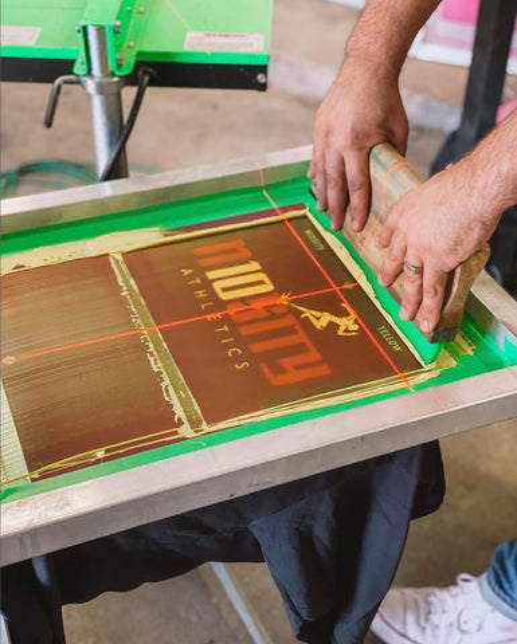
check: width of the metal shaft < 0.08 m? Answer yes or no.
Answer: yes
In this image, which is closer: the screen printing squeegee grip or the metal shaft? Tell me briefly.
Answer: Going with the screen printing squeegee grip.
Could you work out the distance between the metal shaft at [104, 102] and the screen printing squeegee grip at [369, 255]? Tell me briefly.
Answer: 0.5 m or so.
